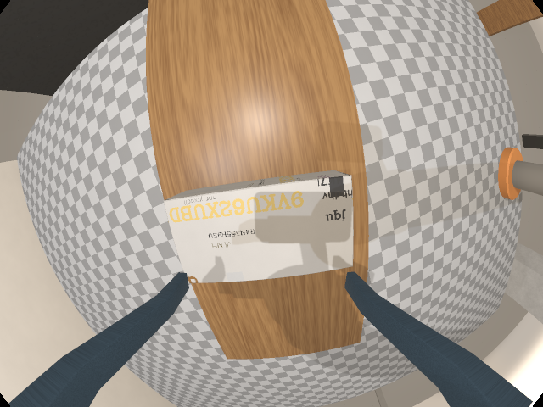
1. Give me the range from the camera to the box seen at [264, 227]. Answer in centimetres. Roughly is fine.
15
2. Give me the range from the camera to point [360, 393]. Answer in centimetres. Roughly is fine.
30
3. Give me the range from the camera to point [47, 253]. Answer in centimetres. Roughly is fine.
23
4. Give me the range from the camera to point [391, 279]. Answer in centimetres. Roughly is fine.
22
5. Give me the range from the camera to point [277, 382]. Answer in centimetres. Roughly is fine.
28
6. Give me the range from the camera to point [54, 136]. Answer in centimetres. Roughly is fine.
18
